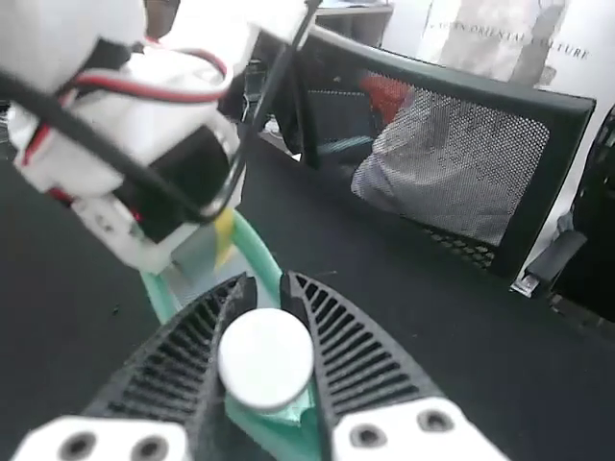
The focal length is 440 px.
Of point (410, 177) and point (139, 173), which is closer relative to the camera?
point (139, 173)

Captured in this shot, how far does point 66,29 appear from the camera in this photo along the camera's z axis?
3.60 inches

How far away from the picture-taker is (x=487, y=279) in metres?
0.464

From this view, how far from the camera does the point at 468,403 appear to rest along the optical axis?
0.339m

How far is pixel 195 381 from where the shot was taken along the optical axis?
3.56 inches

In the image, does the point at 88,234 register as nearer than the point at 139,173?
No

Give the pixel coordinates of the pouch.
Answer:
(258, 270)

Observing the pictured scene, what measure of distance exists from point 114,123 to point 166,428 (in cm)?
7.3

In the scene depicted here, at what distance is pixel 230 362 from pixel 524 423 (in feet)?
1.048

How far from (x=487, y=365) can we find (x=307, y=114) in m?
0.469

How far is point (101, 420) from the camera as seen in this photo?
3.03 inches

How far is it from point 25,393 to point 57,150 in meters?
0.270

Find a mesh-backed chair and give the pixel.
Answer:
(461, 183)

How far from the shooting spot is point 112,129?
0.108 m

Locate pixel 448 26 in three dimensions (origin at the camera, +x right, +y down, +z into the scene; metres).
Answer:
(0.210, -0.287, 0.631)

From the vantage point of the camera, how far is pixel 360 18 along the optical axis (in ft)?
6.611

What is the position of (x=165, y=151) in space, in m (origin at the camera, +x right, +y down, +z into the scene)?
(-0.036, -0.020, 0.116)

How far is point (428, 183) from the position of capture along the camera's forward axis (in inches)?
24.88

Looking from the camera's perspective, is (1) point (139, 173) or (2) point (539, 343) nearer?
(1) point (139, 173)
